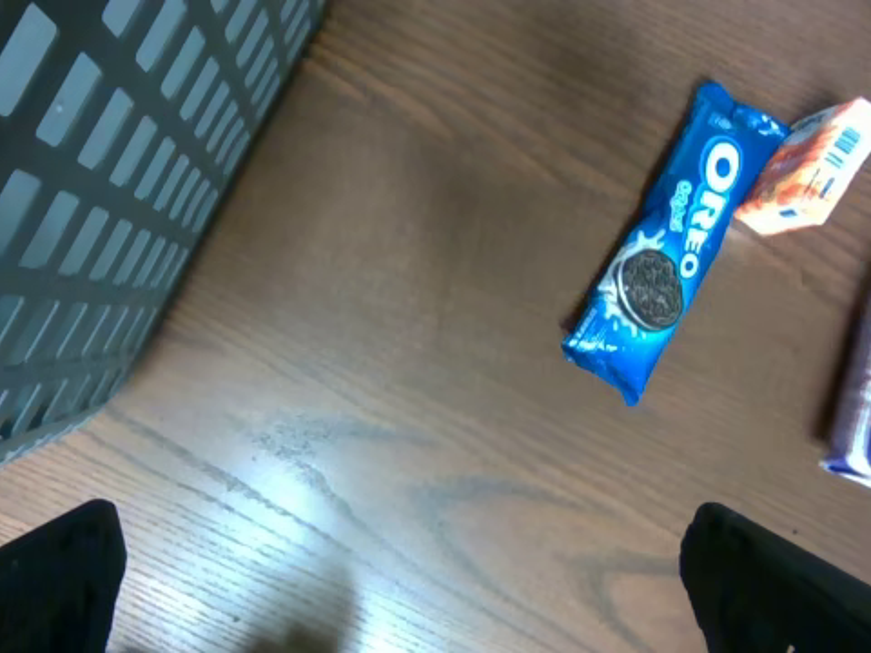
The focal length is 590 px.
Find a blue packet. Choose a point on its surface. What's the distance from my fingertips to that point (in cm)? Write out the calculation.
Where the fingertips would meet: pixel (393, 536), depth: about 9.5 cm
Blue packet: pixel (732, 136), depth: about 35.4 cm
Ahead = object depth - fingertip depth = 35.4 - 9.5 = 25.9 cm
Right of the fingertips: about 20.3 cm
Down from the fingertips: about -15.0 cm
Total distance = sqrt(ahead^2 + right^2 + down^2) = sqrt(25.9^2 + 20.3^2 + (-15.0)^2) = 36.2 cm
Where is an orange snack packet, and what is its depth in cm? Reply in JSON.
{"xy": [801, 187], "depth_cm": 32.3}
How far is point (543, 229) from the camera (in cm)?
37.3
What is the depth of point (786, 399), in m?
0.374
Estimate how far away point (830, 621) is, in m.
0.063
